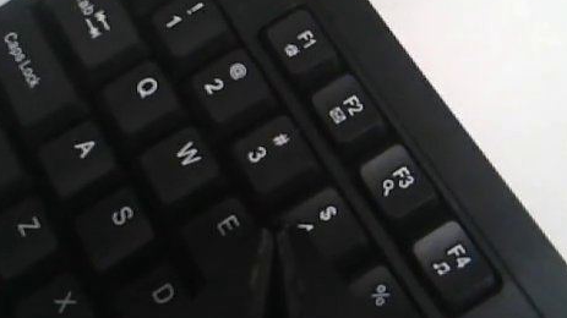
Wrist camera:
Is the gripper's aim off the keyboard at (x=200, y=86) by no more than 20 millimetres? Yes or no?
no

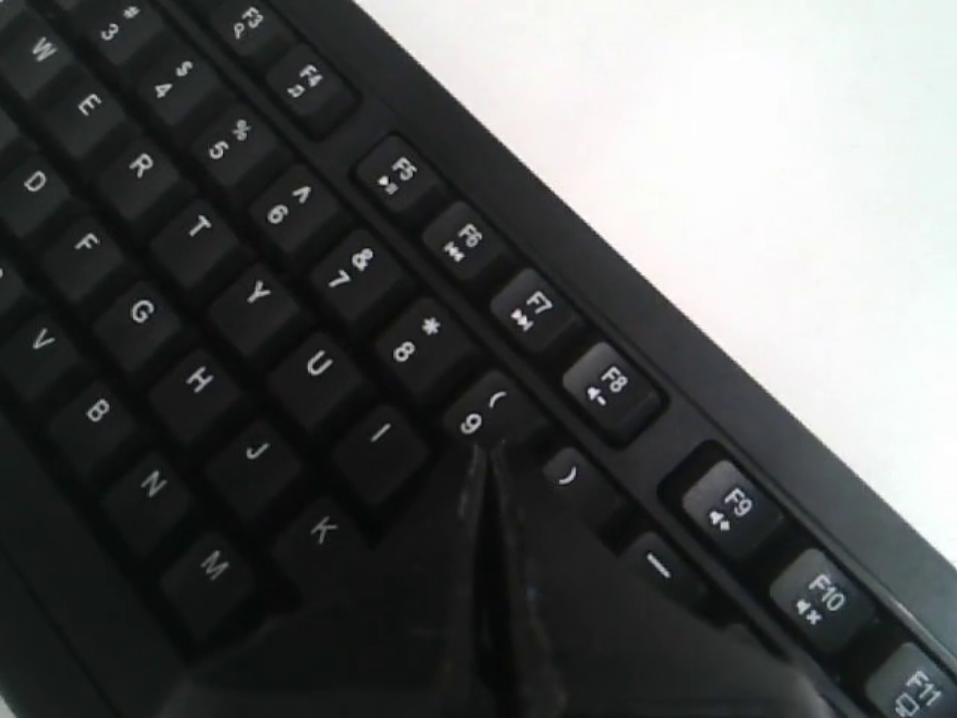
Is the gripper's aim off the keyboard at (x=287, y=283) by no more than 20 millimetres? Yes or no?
no

